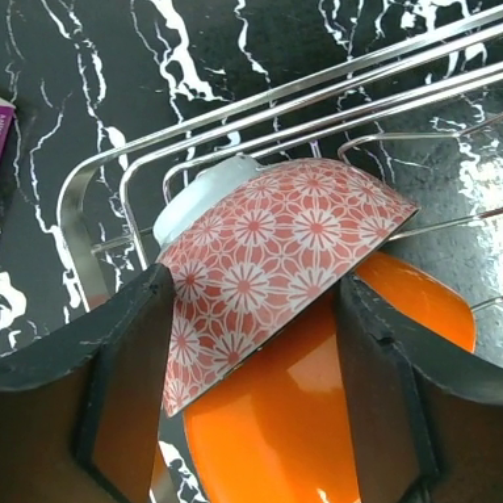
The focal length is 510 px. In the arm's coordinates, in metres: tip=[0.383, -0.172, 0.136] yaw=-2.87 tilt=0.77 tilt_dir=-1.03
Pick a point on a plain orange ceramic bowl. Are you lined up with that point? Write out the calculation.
Plain orange ceramic bowl: at (269, 430)
Spot straight below the gripper: (258, 281)
Gap right in the image ≈ 0.005 m
Gap up in the image ≈ -0.044 m
Image right, in the arm's axes = (cos(yaw), sin(yaw)) = (cos(-2.87), sin(-2.87)) = (-0.963, -0.268)
Image up, in the arm's axes = (-sin(yaw), cos(yaw)) = (0.268, -0.963)
Move = gap right × image right + gap up × image up = 0.005 × (-0.963, -0.268) + (-0.044) × (0.268, -0.963) = (-0.017, 0.041) m
Goal = tip + move = (0.383, -0.172) + (-0.017, 0.041) = (0.366, -0.131) m
Length of the move = √((-0.017)² + 0.041²) = 0.044 m
Lined up (within 0.02 m)? 0.044 ≥ 0.02, so no
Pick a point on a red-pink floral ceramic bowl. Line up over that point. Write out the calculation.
Red-pink floral ceramic bowl: at (276, 243)
Spot straight below the gripper: (258, 281)
Gap right in the image ≈ 0.005 m
Gap up in the image ≈ 0.012 m
Image right, in the arm's axes = (cos(yaw), sin(yaw)) = (cos(-2.87), sin(-2.87)) = (-0.963, -0.268)
Image up, in the arm's axes = (-sin(yaw), cos(yaw)) = (0.268, -0.963)
Move = gap right × image right + gap up × image up = 0.005 × (-0.963, -0.268) + 0.012 × (0.268, -0.963) = (-0.002, -0.013) m
Goal = tip + move = (0.383, -0.172) + (-0.002, -0.013) = (0.381, -0.185) m
Length of the move = √((-0.002)² + (-0.013)²) = 0.013 m
Lined up already (within 0.02 m)? 0.013 < 0.02, so yes
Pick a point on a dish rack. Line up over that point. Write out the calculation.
Dish rack: at (355, 112)
Spot straight below the gripper: (258, 281)
Gap right in the image ≈ 0.017 m
Gap up in the image ≈ 0.057 m
Image right, in the arm's axes = (cos(yaw), sin(yaw)) = (cos(-2.87), sin(-2.87)) = (-0.963, -0.268)
Image up, in the arm's axes = (-sin(yaw), cos(yaw)) = (0.268, -0.963)
Move = gap right × image right + gap up × image up = 0.017 × (-0.963, -0.268) + 0.057 × (0.268, -0.963) = (-0.001, -0.059) m
Goal = tip + move = (0.383, -0.172) + (-0.001, -0.059) = (0.382, -0.231) m
Length of the move = √((-0.001)² + (-0.059)²) = 0.059 m
Lined up already (within 0.02 m)? 0.059 ≥ 0.02, so no
